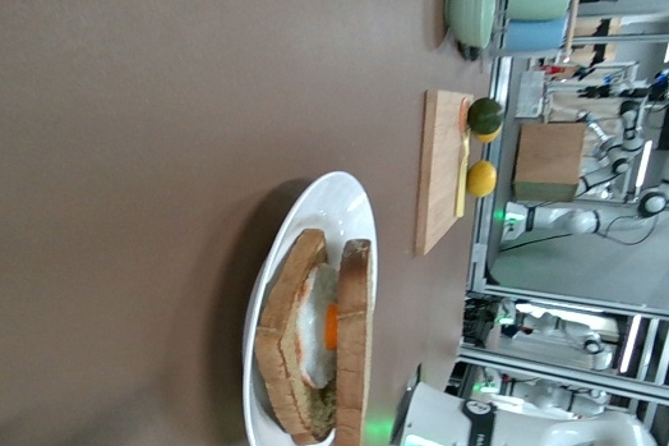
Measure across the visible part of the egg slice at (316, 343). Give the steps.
Real size ≈ 8.6 cm
Endpoints: (315, 387), (318, 265)
Apparent size = √((318 − 315)² + (387 − 265)²) = 122 px
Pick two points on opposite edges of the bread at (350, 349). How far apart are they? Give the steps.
Real size ≈ 2.1 cm
Endpoints: (337, 349), (370, 350)
Apparent size = √((370 − 337)² + (350 − 349)²) = 33 px
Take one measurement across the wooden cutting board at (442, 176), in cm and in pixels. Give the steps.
Real size ≈ 23.9 cm
Endpoints: (438, 241), (449, 92)
Apparent size = √((449 − 438)² + (241 − 92)²) = 149 px
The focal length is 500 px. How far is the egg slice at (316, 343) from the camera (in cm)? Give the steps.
Distance from the camera = focal length × real size ÷ apparent size = 500 × 8.6 ÷ 122 = 35.2 cm
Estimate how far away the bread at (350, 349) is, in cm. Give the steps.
Distance from the camera = focal length × real size ÷ apparent size = 500 × 2.1 ÷ 33 = 31.8 cm
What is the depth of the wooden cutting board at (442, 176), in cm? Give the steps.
Distance from the camera = focal length × real size ÷ apparent size = 500 × 23.9 ÷ 149 = 80.2 cm
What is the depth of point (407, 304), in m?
0.767
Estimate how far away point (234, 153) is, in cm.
28.5
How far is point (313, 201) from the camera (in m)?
0.334
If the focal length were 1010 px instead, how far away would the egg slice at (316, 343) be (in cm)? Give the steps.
Distance from the camera = focal length × real size ÷ apparent size = 1010 × 8.6 ÷ 122 = 71.2 cm
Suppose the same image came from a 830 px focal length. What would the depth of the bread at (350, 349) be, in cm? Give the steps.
Distance from the camera = focal length × real size ÷ apparent size = 830 × 2.1 ÷ 33 = 52.8 cm
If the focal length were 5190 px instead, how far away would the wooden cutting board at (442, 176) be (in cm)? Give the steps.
Distance from the camera = focal length × real size ÷ apparent size = 5190 × 23.9 ÷ 149 = 832.5 cm
